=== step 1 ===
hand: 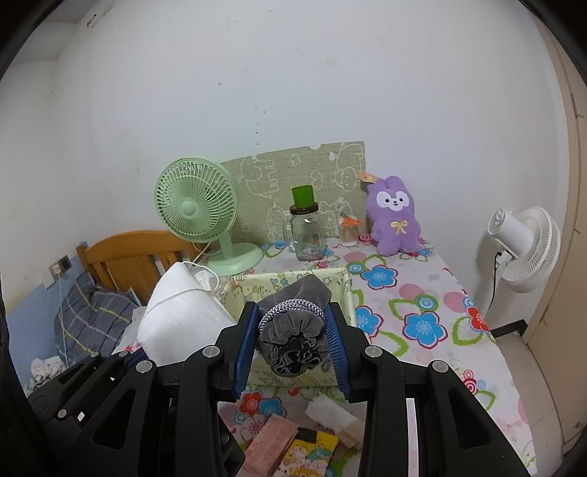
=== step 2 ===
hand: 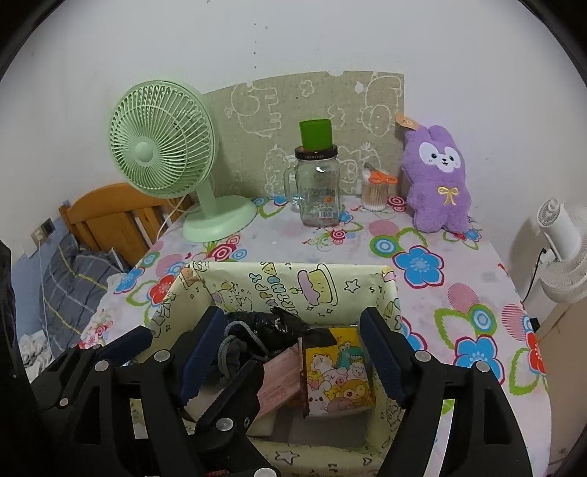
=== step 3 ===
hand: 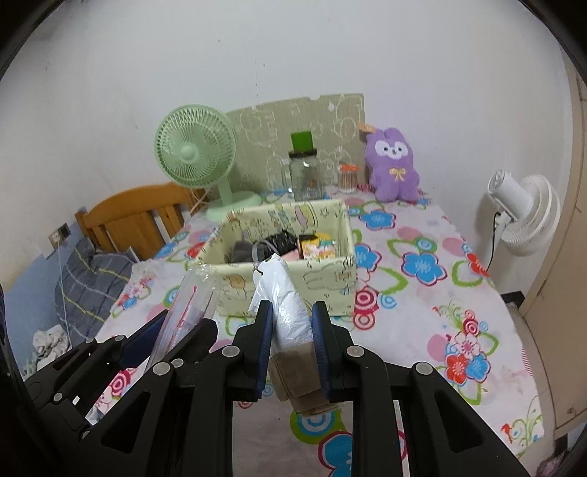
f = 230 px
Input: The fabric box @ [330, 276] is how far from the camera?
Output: 236 mm.
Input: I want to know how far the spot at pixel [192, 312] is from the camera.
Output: 130 mm.
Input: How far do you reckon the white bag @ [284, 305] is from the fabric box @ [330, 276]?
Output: 124 mm.
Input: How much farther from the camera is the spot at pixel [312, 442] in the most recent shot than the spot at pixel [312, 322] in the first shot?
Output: 56 mm.
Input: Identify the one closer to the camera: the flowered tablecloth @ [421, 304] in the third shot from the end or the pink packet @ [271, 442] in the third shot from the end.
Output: The pink packet.
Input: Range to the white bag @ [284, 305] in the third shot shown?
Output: 120 mm.
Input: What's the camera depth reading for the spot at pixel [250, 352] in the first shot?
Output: 92 mm.
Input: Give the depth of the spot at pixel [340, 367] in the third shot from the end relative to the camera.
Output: 77 mm.
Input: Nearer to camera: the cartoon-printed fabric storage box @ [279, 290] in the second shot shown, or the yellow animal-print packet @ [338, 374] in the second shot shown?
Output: The yellow animal-print packet.
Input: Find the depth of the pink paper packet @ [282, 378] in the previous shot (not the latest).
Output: 167 mm.
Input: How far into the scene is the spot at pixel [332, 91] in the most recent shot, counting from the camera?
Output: 510 mm.
